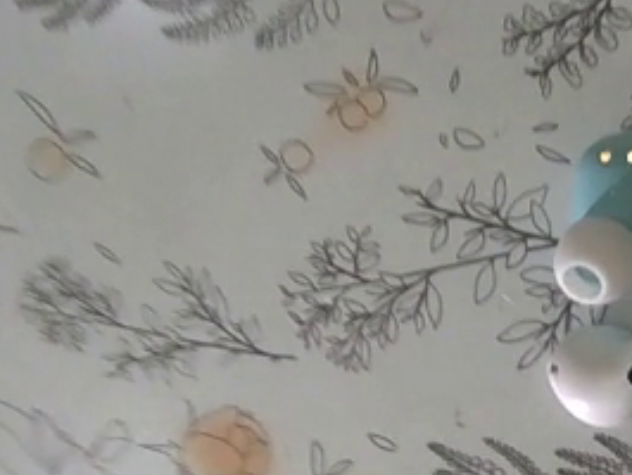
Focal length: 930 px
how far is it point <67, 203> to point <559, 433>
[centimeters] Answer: 10.2 cm
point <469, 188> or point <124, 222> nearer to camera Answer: point <469, 188>
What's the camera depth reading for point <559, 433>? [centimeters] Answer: 15.1 cm
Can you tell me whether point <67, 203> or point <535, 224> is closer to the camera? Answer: point <535, 224>
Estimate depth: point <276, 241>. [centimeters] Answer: 16.8 cm
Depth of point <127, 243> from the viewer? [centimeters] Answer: 18.0 cm
